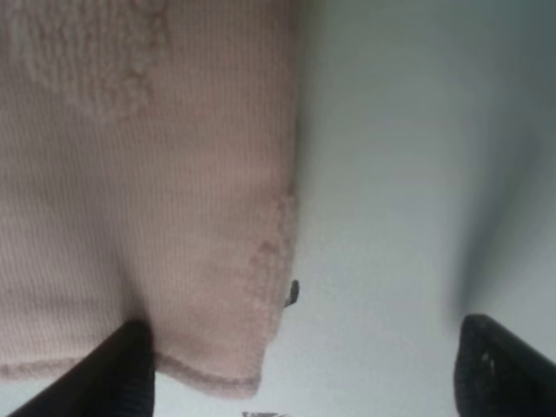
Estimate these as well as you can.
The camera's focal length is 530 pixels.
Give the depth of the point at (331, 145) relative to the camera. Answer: 105 millimetres
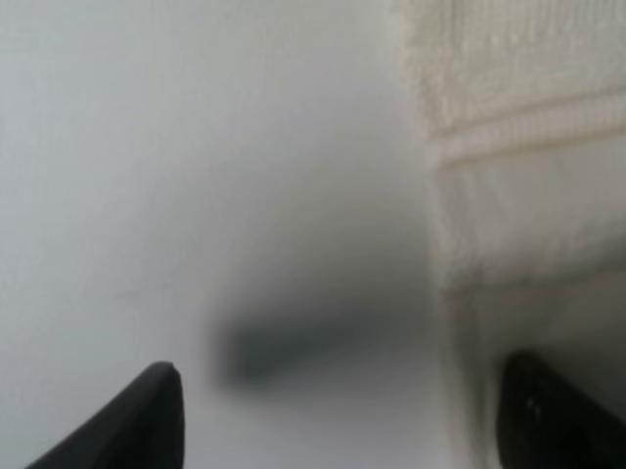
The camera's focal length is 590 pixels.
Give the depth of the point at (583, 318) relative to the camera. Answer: 111 millimetres
